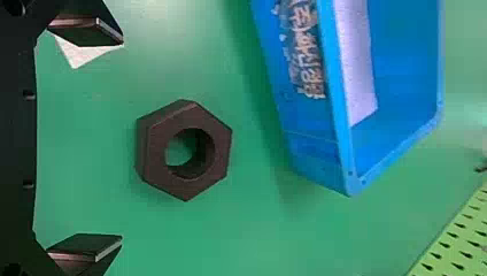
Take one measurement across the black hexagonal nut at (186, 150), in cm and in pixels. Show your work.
Real size ≈ 8.7 cm
Endpoints: (138, 149), (229, 151)
Size in pixels = √((229 - 138)² + (151 - 149)²) = 91 px
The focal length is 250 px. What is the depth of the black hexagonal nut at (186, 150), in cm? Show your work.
Distance = focal length · real size / size in pixels = 250 · 8.7 / 91 = 23.9 cm
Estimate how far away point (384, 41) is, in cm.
38.7
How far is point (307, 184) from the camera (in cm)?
40.4
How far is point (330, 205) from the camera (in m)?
0.446
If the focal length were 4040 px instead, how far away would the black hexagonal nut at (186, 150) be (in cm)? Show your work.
Distance = focal length · real size / size in pixels = 4040 · 8.7 / 91 = 386.2 cm
